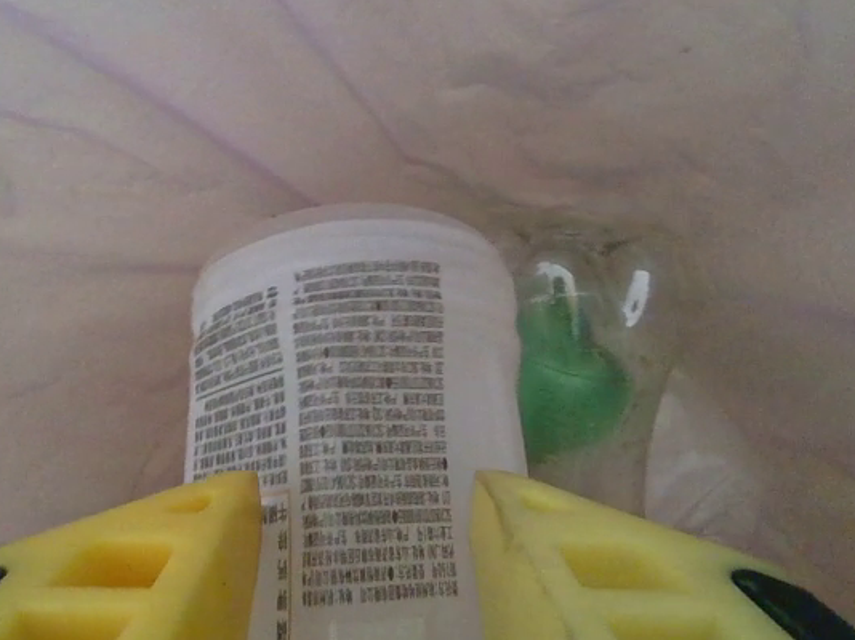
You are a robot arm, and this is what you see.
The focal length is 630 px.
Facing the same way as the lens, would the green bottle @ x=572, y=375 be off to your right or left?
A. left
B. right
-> B
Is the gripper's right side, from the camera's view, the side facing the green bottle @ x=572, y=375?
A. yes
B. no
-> A
